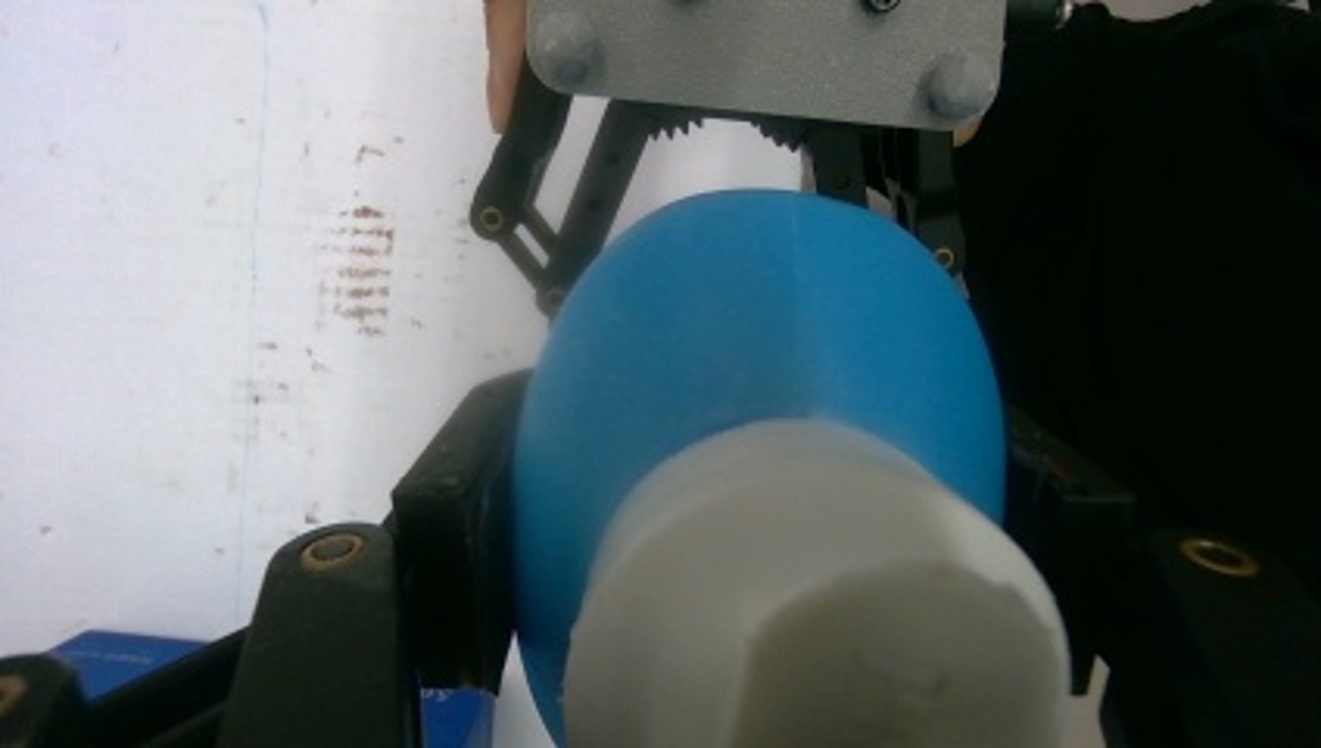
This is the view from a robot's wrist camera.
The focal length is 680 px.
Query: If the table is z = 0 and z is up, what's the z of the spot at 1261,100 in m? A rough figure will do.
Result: 0.02 m.
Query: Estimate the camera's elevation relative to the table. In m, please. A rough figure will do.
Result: 0.39 m.
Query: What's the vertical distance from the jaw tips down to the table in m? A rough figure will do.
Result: 0.28 m.
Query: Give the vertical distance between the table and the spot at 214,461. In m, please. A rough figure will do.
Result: 0.00 m.
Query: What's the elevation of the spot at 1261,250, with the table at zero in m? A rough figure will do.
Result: 0.05 m.
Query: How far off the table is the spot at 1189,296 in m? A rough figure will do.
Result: 0.02 m.
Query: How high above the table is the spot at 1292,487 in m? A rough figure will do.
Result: 0.06 m.
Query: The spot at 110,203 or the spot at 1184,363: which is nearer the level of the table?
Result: The spot at 110,203.
